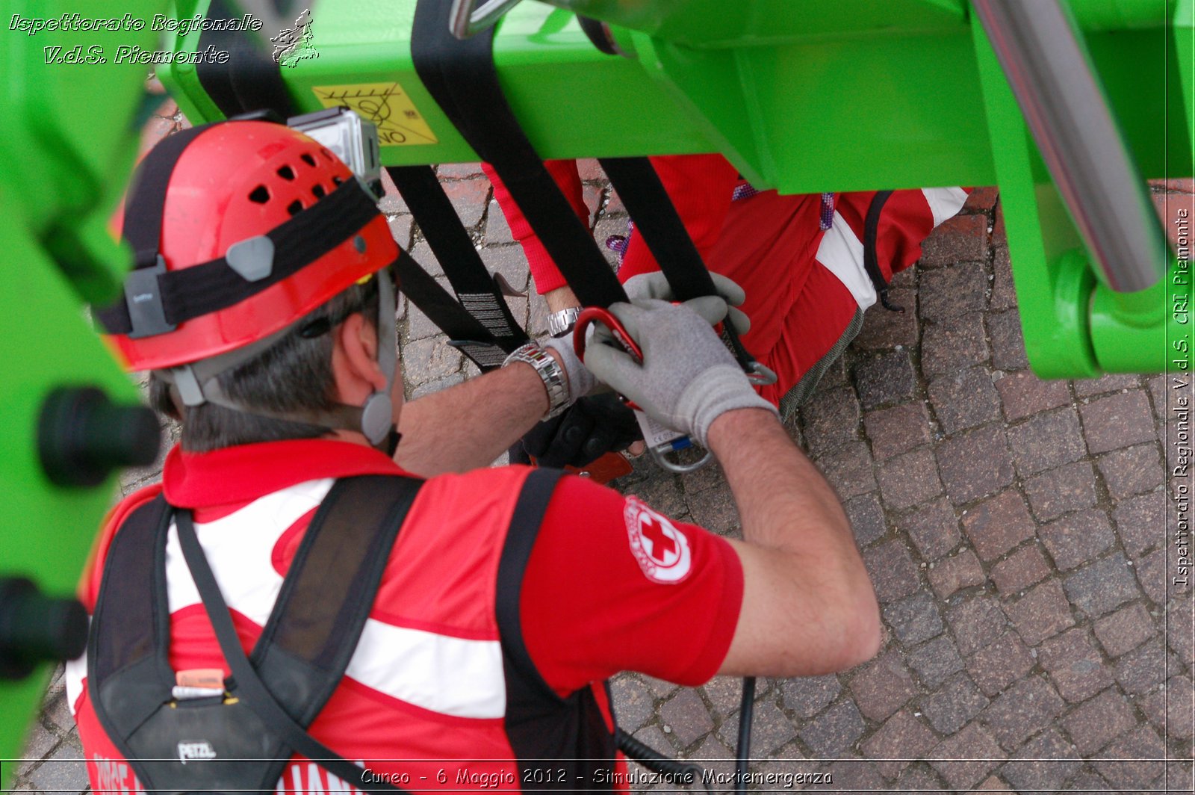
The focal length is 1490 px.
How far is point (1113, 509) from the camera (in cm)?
175.5
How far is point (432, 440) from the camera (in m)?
1.521
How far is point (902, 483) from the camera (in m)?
1.835
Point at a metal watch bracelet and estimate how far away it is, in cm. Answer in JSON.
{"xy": [547, 376], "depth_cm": 157.1}
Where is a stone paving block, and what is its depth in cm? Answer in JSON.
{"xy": [1022, 710], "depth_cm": 169.1}
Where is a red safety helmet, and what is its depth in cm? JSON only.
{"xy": [225, 217], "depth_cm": 114.9}
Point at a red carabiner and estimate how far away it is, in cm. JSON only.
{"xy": [615, 332], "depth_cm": 143.9}
